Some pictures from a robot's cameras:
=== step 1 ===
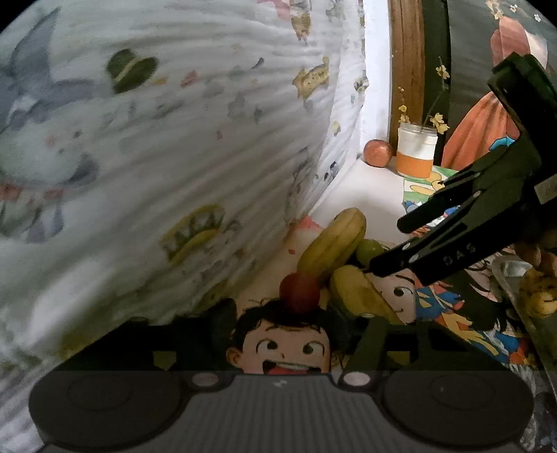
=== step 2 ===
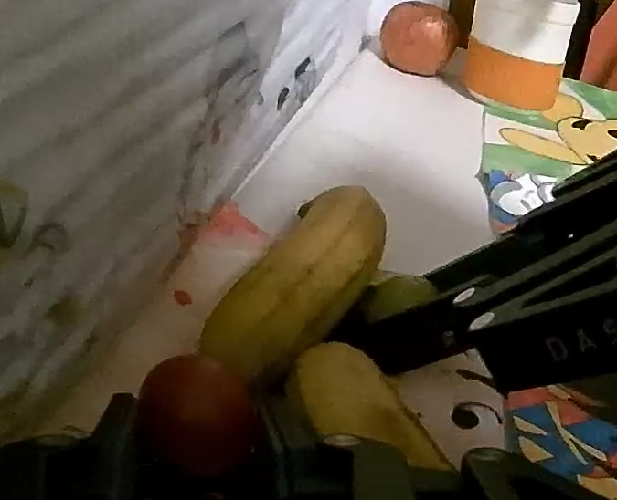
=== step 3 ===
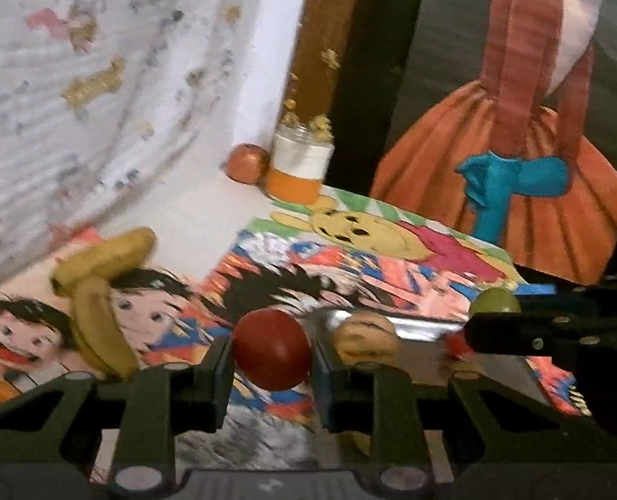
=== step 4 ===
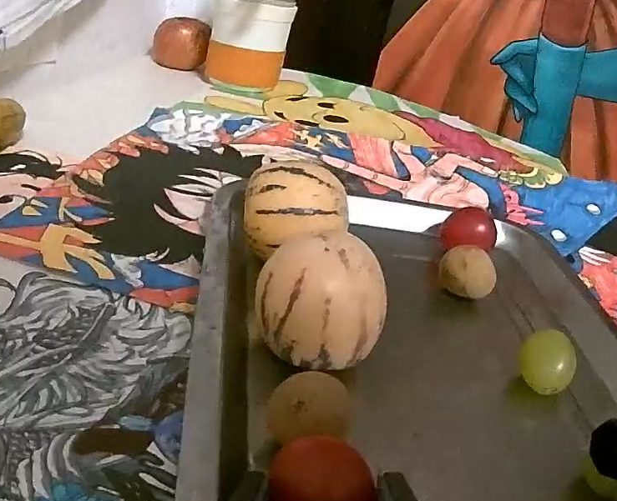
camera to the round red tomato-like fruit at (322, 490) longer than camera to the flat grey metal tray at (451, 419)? Nope
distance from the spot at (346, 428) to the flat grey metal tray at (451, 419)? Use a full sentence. The vector from the spot at (346, 428) to the flat grey metal tray at (451, 419) has a length of 5.9 cm.
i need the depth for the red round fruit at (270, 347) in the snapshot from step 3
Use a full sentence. The z-distance from the camera to the red round fruit at (270, 347) in the snapshot from step 3 is 14.4 cm.
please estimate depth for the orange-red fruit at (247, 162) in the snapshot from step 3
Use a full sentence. The image puts the orange-red fruit at (247, 162) in the snapshot from step 3 at a depth of 66.3 cm.
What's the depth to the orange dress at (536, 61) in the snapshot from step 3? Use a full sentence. The image puts the orange dress at (536, 61) in the snapshot from step 3 at a depth of 78.1 cm.
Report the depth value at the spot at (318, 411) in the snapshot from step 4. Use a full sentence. The image puts the spot at (318, 411) in the snapshot from step 4 at a depth of 18.1 cm.
